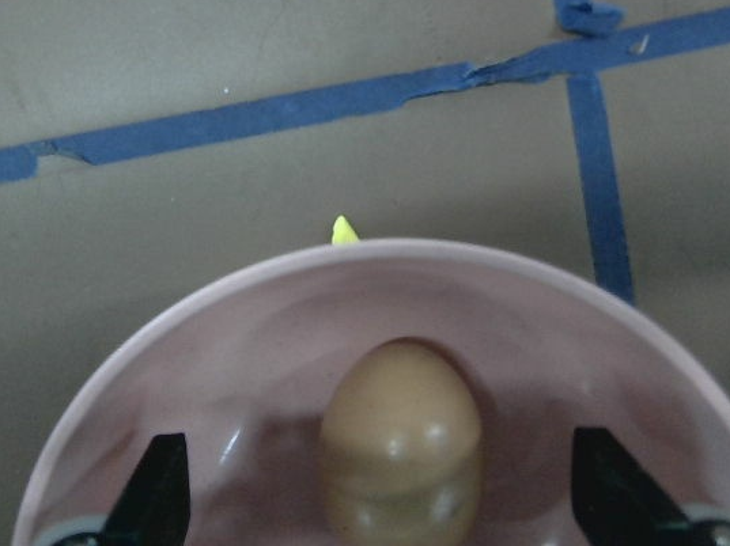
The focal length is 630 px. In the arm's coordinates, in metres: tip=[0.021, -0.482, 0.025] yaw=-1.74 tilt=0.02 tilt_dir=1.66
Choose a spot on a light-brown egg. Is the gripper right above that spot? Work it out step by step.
Light-brown egg: at (400, 431)
Where the gripper would land: (375, 447)
Offset right in the image ~ 0.006 m
Offset up in the image ~ 0.007 m
Image right, in the arm's axes = (cos(yaw), sin(yaw)) = (cos(-1.74), sin(-1.74)) = (-0.168, -0.986)
Image up, in the arm's axes = (-sin(yaw), cos(yaw)) = (0.986, -0.168)
Move = offset right * image right + offset up * image up = 0.006 * (-0.168, -0.986) + 0.007 * (0.986, -0.168) = (0.006, -0.007) m
Goal = tip + move = (0.021, -0.482) + (0.006, -0.007) = (0.027, -0.489) m
Length of the move = sqrt(0.006**2 + (-0.007)**2) = 0.009 m
Lined up (within 0.02 m)? 0.009 < 0.02, so yes
